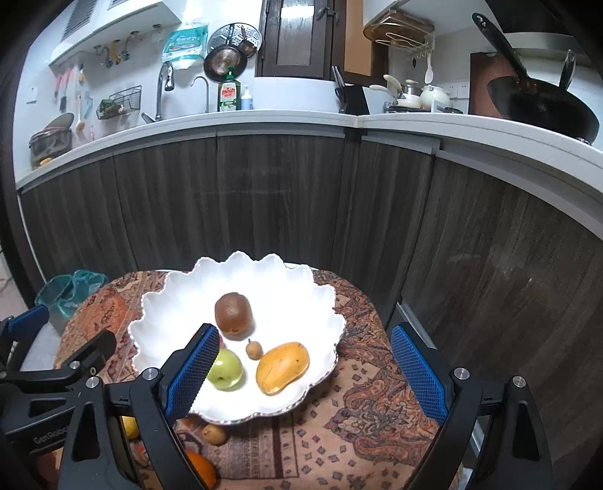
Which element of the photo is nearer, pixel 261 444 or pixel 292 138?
pixel 261 444

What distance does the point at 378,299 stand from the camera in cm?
58.5

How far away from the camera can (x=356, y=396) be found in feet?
0.798

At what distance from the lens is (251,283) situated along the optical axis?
385mm

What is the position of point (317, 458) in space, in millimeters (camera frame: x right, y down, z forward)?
(13, 208, 177)

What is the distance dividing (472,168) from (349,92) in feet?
3.174

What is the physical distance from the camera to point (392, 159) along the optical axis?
47.1cm

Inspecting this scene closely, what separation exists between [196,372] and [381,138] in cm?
60.8

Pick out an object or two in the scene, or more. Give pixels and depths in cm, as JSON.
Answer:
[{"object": "white scalloped bowl", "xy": [302, 297], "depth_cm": 34.9}, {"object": "mango", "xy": [283, 368], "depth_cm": 24.1}, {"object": "small brown fruit", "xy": [254, 350], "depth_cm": 27.8}, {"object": "green apple", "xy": [225, 369], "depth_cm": 22.8}, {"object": "kiwi", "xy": [233, 315], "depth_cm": 29.6}]

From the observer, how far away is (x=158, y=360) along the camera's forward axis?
0.769 feet

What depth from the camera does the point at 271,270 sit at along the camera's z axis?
384mm

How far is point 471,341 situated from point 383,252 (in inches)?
12.97

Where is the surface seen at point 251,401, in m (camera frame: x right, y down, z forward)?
(-0.062, 0.166, 0.230)

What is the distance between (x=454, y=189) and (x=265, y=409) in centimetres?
39.6

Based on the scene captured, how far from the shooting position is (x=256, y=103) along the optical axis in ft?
3.188

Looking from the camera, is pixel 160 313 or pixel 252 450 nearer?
pixel 252 450

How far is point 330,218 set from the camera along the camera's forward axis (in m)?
0.795

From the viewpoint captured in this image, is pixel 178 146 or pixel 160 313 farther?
pixel 178 146
